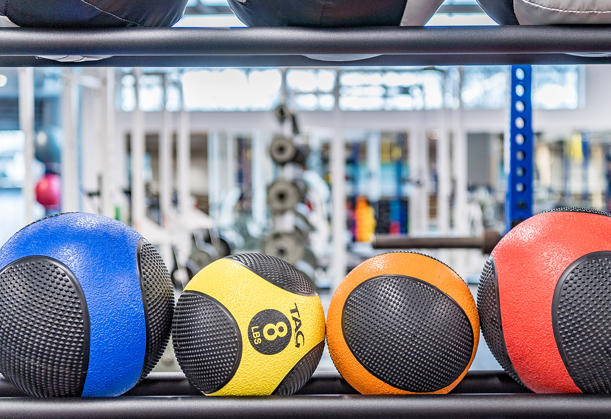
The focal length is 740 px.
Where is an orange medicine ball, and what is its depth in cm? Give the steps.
Pixel: (403, 326)
Edge pixels: (327, 323), (478, 328)
Apparent size = √((478 − 327)² + (328 − 323)²) = 151 px
Actual size ≈ 23.9 cm
Distance from the camera = focal length × actual size / apparent size = 740 × 23.9 / 151 = 117.1 cm
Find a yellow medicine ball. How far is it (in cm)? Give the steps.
Pixel: (249, 328)
Edge pixels: (172, 333), (323, 322)
Apparent size = √((323 − 172)² + (333 − 322)²) = 151 px
Actual size ≈ 23.8 cm
Distance from the camera = focal length × actual size / apparent size = 740 × 23.8 / 151 = 116.6 cm
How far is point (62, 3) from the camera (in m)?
1.042
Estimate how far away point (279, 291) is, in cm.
117.3
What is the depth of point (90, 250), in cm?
115.5
